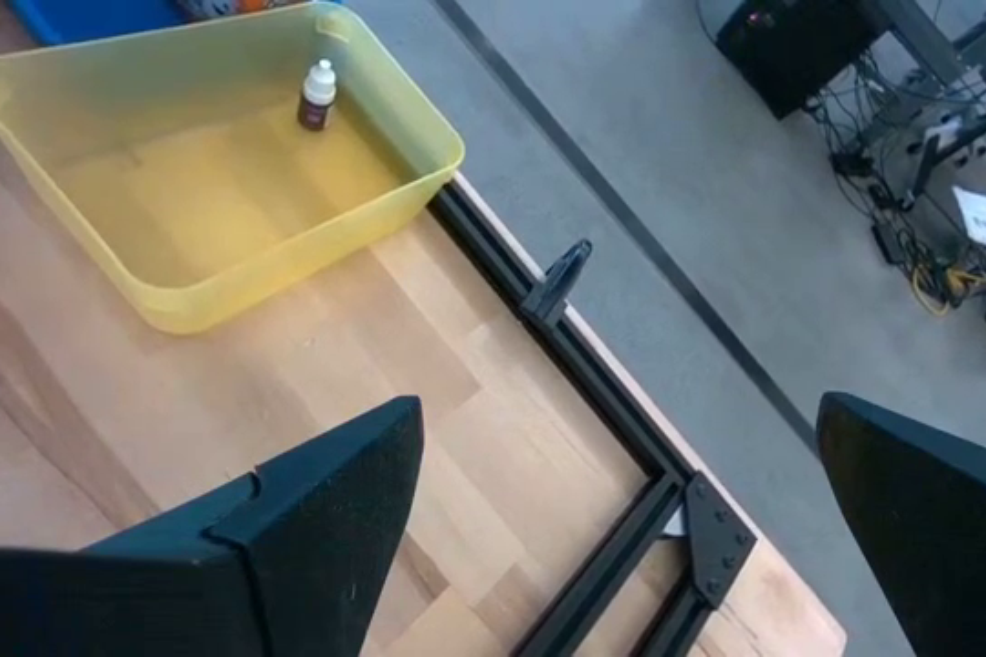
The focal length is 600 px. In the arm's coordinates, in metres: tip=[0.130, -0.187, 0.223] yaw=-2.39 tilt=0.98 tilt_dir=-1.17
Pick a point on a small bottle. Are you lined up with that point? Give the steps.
Small bottle: pixel (320, 95)
Where the gripper would land if lowered straight down: (381, 577)
Offset right in the image: about -0.086 m
Offset up in the image: about 0.256 m
Image right, in the arm's axes = (cos(yaw), sin(yaw)) = (cos(-2.39), sin(-2.39)) = (-0.731, -0.683)
Image up, in the arm's axes = (-sin(yaw), cos(yaw)) = (0.683, -0.731)
Move = offset right * image right + offset up * image up = -0.086 * (-0.731, -0.683) + 0.256 * (0.683, -0.731) = (0.238, -0.128) m
Target = tip + move = (0.130, -0.187) + (0.238, -0.128) = (0.368, -0.315) m
Distance to move = sqrt(0.238^2 + (-0.128)^2) = 0.270 m
Lined up (within 0.02 m)? 0.270 >= 0.02, so no
